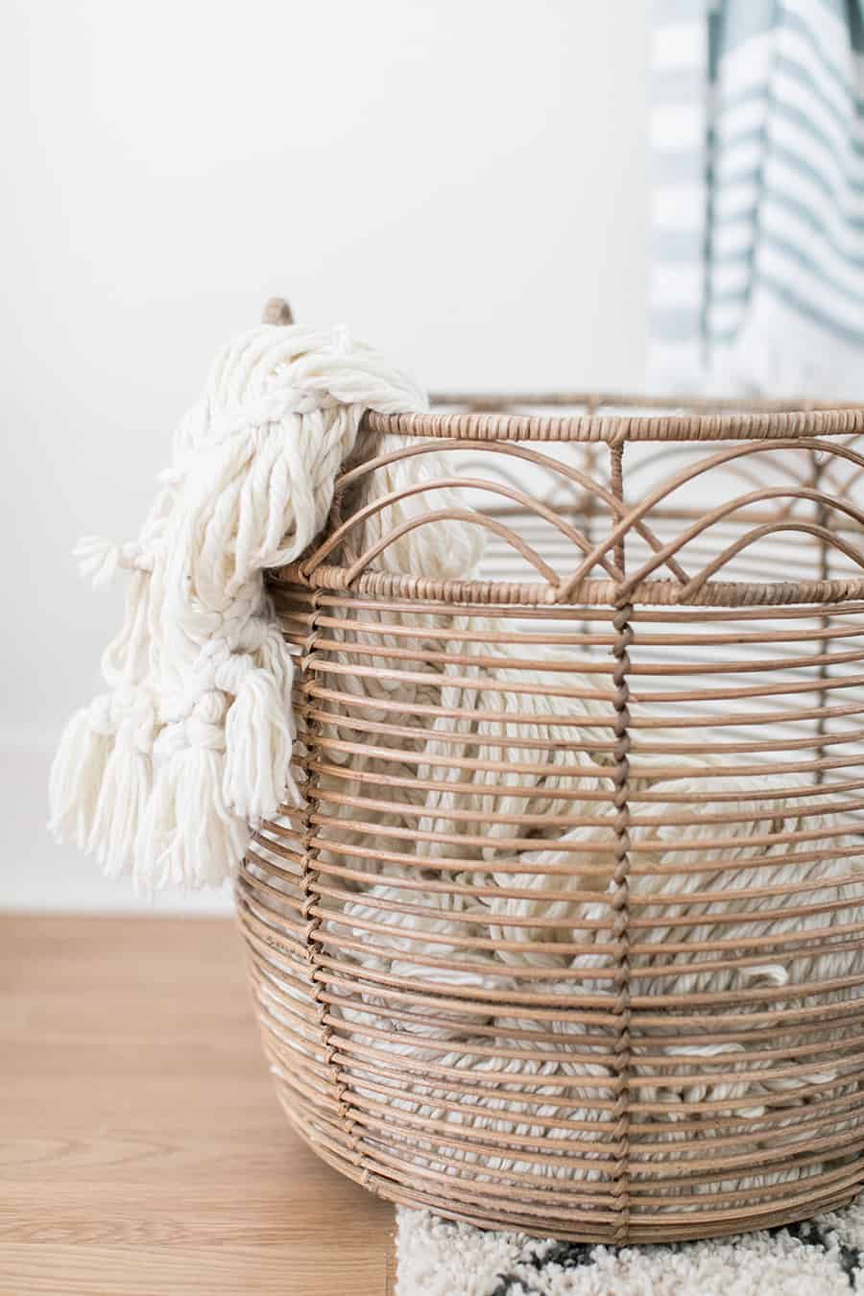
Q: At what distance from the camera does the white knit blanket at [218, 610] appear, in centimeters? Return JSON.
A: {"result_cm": 95.4}
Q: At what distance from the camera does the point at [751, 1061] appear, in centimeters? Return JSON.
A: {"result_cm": 94.8}
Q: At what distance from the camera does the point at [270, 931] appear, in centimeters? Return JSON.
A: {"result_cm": 103.0}
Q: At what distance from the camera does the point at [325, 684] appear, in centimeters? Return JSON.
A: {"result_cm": 98.2}
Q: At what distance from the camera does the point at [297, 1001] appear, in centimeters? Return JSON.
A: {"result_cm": 102.9}
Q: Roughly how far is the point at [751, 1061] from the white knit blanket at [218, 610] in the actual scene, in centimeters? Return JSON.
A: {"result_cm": 31.9}
